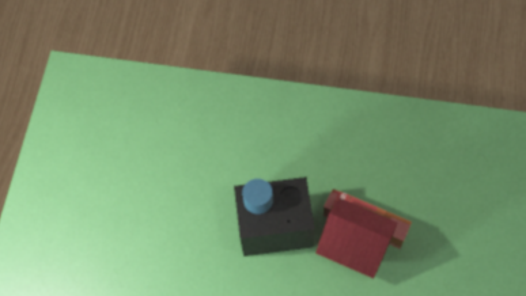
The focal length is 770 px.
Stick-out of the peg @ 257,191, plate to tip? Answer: 0.030 m
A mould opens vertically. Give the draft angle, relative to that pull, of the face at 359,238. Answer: 37 degrees
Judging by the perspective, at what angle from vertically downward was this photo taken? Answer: 26 degrees
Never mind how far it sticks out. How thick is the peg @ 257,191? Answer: 0.038 m
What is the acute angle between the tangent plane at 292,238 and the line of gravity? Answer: 1 degree
